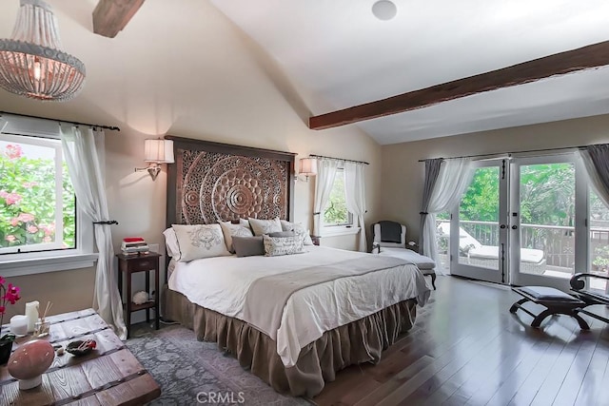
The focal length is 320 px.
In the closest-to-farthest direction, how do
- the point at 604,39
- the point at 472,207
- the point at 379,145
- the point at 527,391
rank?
the point at 527,391
the point at 604,39
the point at 472,207
the point at 379,145

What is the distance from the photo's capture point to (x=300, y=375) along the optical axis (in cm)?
208

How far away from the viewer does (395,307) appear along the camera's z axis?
9.69 feet

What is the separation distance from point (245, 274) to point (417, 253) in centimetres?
371

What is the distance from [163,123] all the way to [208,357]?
246 centimetres

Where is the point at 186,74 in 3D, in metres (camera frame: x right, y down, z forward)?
(-1.37, -1.49, 3.65)

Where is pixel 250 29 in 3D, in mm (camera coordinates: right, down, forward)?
(-697, -2244, 4090)

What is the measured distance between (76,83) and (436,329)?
11.8ft

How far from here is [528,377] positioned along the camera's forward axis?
235cm

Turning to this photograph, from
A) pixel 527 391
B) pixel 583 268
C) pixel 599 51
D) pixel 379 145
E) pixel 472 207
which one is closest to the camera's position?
pixel 527 391

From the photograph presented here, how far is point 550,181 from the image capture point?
458 cm

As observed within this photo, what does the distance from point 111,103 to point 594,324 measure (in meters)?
5.54

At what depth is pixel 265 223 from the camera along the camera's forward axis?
398 centimetres

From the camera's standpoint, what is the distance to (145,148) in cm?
329

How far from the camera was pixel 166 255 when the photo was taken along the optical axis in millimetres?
3547

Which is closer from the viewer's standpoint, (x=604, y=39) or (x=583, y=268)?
(x=604, y=39)

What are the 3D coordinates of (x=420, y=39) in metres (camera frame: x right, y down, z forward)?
(1.32, -1.87, 3.60)

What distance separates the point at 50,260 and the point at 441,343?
359cm

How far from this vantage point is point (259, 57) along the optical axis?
434 centimetres

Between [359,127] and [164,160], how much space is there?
12.5 ft

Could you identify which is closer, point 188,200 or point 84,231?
point 84,231

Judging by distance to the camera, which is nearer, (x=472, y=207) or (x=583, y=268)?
(x=583, y=268)

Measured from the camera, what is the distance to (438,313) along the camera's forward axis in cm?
369
